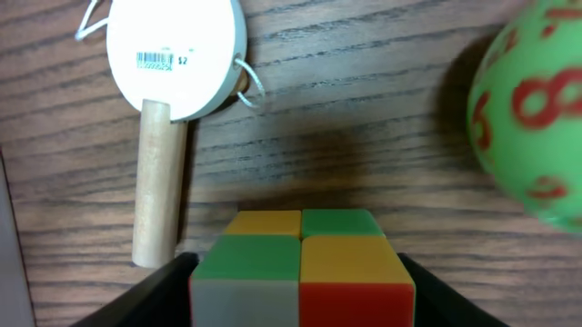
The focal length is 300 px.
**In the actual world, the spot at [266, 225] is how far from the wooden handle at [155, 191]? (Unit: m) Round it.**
About 0.04 m.

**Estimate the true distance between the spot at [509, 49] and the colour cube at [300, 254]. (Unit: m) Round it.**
About 0.07 m.

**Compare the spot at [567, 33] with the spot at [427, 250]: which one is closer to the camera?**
The spot at [567, 33].

